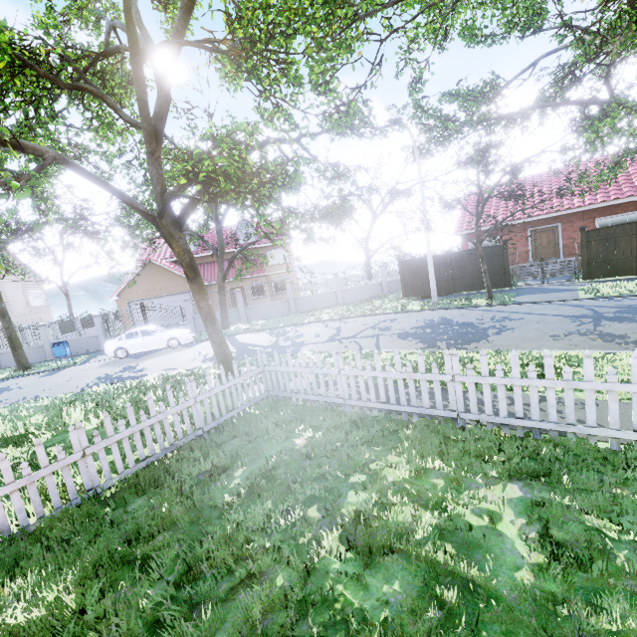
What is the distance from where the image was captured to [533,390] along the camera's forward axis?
4145 mm

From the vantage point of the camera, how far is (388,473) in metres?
3.93

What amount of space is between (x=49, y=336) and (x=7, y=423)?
17237mm

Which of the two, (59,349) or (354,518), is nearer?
(354,518)

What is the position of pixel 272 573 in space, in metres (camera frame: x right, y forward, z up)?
(-0.41, 2.83, -2.27)

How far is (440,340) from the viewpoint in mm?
10156

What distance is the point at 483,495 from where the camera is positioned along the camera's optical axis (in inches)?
132

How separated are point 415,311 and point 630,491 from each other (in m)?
13.7

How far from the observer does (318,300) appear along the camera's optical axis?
2422 centimetres

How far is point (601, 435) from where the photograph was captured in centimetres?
382

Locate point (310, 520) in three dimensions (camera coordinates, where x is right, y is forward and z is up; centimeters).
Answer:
(-9, 334, -211)

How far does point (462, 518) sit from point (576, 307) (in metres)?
11.7

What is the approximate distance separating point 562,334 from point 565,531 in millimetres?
7561

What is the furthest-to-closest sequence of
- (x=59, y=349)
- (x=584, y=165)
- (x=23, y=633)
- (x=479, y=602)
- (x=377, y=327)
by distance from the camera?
(x=584, y=165), (x=59, y=349), (x=377, y=327), (x=23, y=633), (x=479, y=602)

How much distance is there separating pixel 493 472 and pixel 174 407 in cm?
478

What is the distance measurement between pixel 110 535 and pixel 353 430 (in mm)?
3313

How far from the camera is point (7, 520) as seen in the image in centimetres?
373

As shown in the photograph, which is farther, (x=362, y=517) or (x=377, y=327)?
(x=377, y=327)

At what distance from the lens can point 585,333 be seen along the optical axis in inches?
331

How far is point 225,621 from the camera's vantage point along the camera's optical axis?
2486mm

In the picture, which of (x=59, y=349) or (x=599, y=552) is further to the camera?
(x=59, y=349)

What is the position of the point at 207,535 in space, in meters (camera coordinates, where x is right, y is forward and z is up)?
(-1.06, 3.05, -2.08)

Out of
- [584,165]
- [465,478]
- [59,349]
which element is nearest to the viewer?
[465,478]
